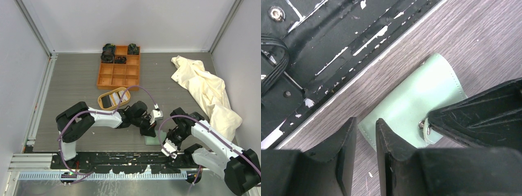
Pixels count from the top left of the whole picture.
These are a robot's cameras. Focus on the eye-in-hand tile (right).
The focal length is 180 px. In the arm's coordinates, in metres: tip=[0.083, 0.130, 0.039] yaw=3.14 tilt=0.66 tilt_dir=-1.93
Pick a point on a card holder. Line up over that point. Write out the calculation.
Card holder: at (418, 102)
Where the gripper would land: (356, 109)
Gap right in the image ≈ 0.054 m
Gap up in the image ≈ 0.011 m
Image right, in the arm's axes = (cos(yaw), sin(yaw)) = (cos(3.14), sin(3.14)) = (-1.000, 0.002)
Image up, in the arm's axes = (-sin(yaw), cos(yaw)) = (-0.002, -1.000)
Move = gap right × image right + gap up × image up = 0.054 × (-1.000, 0.002) + 0.011 × (-0.002, -1.000) = (-0.054, -0.011) m
Goal = tip + move = (0.083, 0.130) + (-0.054, -0.011) = (0.029, 0.119) m
Length of the move = √((-0.054)² + (-0.011)²) = 0.055 m
Lined up already (within 0.02 m)? 0.055 ≥ 0.02, so no
